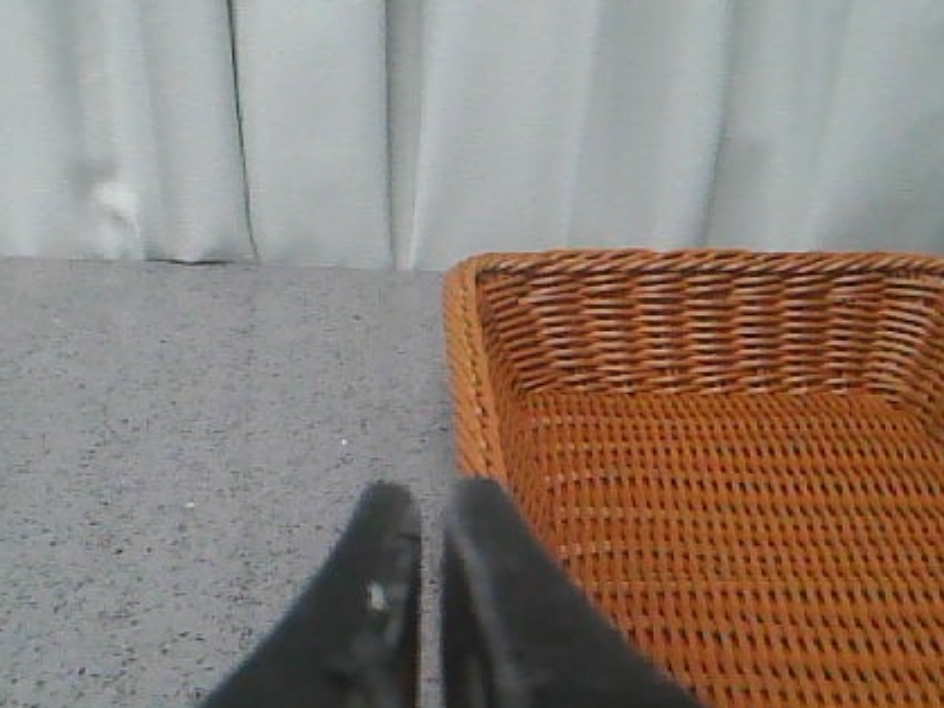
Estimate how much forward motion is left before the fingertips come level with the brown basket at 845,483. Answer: Around 275 mm forward.
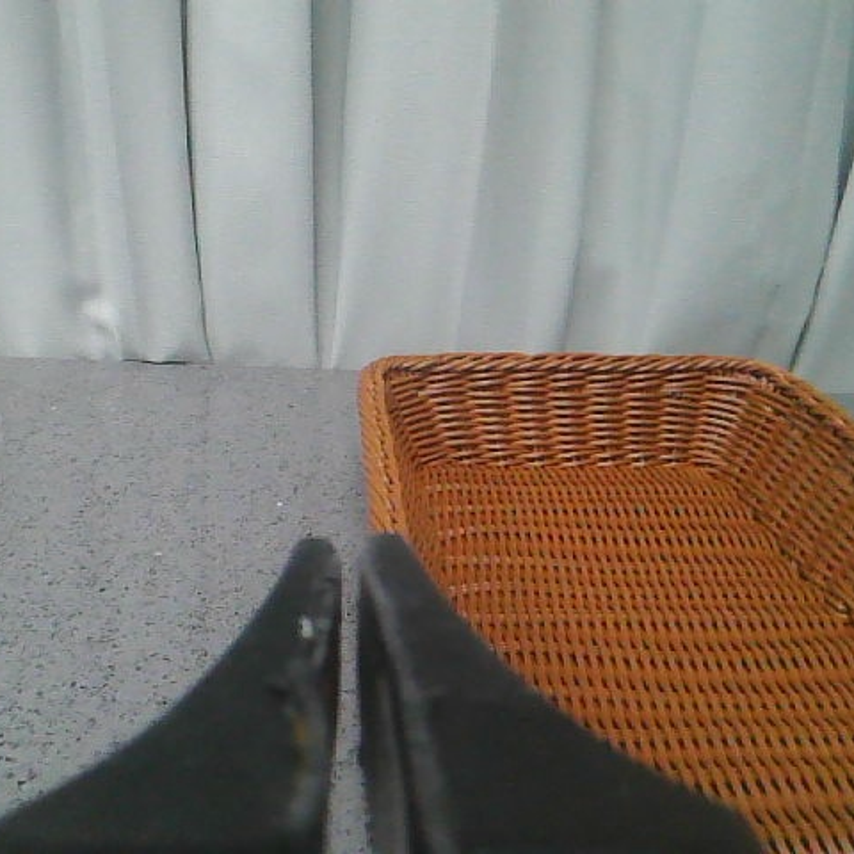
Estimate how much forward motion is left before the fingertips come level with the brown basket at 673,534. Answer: Around 278 mm forward.
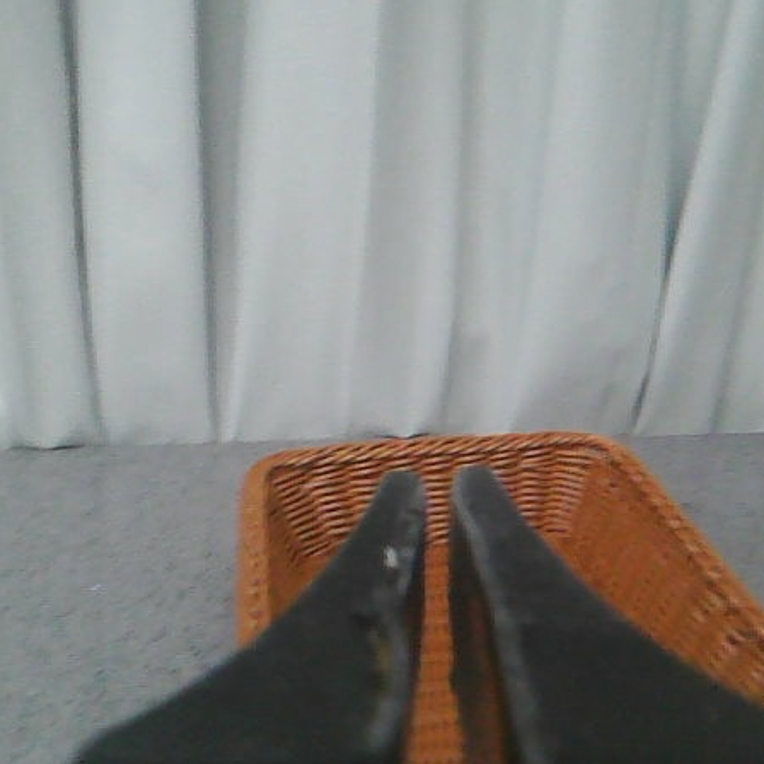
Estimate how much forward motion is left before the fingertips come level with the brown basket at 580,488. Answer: Around 368 mm forward.
